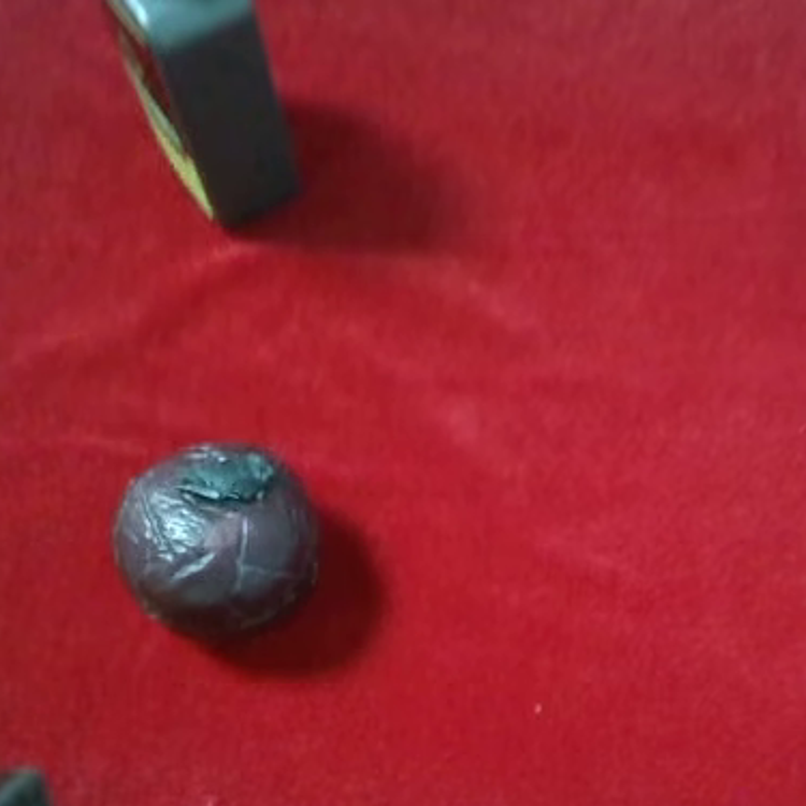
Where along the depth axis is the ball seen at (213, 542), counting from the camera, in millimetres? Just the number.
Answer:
362
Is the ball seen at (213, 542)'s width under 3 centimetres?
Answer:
No.
